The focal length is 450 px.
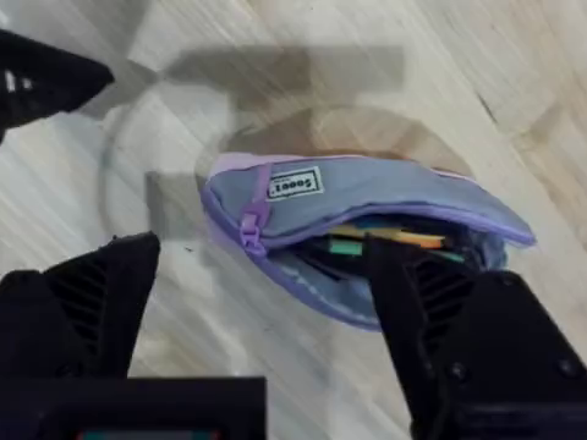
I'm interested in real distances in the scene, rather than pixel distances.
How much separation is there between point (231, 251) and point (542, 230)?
25.9 cm

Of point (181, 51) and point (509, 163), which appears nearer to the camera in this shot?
point (181, 51)

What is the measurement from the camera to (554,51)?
0.345m

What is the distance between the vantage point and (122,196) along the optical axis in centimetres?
33.8

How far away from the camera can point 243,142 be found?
0.336m

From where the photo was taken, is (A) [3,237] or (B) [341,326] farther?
(B) [341,326]

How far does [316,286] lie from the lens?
0.280 meters

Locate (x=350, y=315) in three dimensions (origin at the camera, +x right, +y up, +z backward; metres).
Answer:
(0.035, -0.060, -0.283)

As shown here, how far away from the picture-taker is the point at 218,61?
1.038 feet

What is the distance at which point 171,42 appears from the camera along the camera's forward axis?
30.8 centimetres

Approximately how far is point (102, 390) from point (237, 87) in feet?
0.853

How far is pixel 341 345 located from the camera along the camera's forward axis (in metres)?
0.403

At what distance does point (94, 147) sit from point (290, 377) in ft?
0.847

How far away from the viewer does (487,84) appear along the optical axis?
1.136ft

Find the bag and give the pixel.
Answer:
(352, 220)

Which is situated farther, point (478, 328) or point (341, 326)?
point (341, 326)

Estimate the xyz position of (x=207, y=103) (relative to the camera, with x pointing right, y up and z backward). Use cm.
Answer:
(-6.4, 8.6, -32.4)

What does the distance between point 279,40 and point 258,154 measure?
8.3 centimetres
